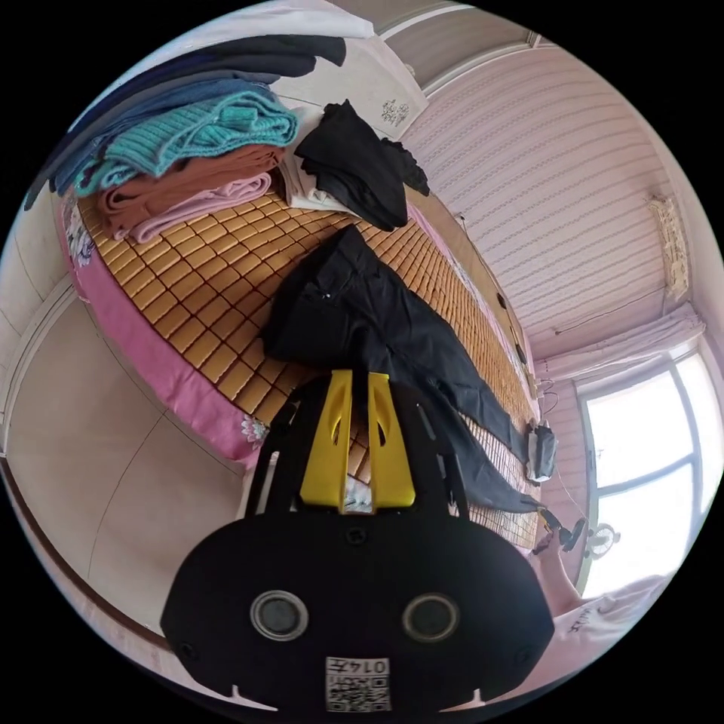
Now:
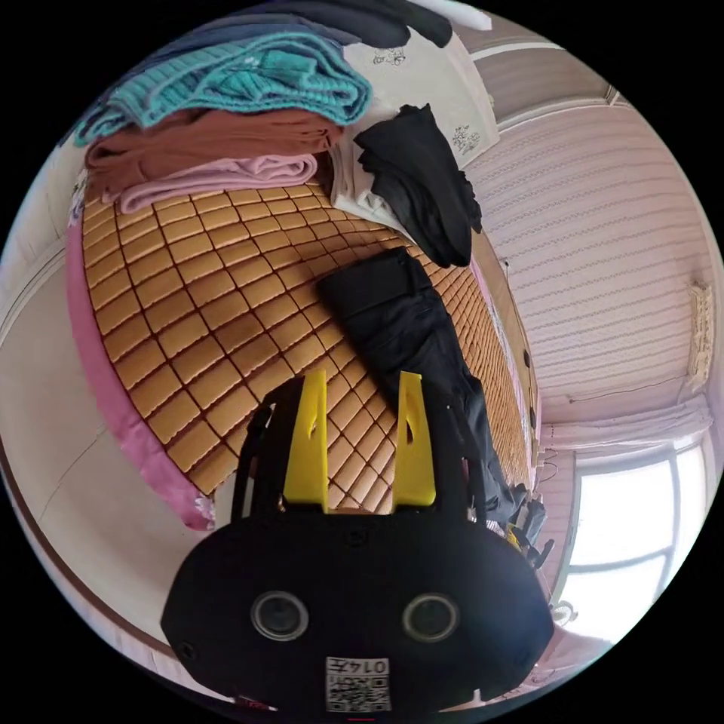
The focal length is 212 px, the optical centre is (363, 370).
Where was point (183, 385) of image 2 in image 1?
[221, 340]
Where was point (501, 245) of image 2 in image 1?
[452, 202]
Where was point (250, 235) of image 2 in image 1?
[239, 241]
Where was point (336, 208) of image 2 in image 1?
[293, 207]
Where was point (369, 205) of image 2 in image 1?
[317, 199]
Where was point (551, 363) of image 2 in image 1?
[528, 301]
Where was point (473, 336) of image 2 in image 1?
[434, 284]
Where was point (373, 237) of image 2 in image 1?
[326, 222]
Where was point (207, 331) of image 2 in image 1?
[230, 306]
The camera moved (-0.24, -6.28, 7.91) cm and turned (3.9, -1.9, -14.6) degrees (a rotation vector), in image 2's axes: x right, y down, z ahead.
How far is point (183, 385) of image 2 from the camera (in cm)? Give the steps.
In image 1: (221, 340)
Lens distortion: too large to triangulate
Depth ~ 11.9 cm
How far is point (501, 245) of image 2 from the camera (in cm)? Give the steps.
In image 1: (452, 202)
Lens distortion: too large to triangulate
Depth ~ 129.4 cm
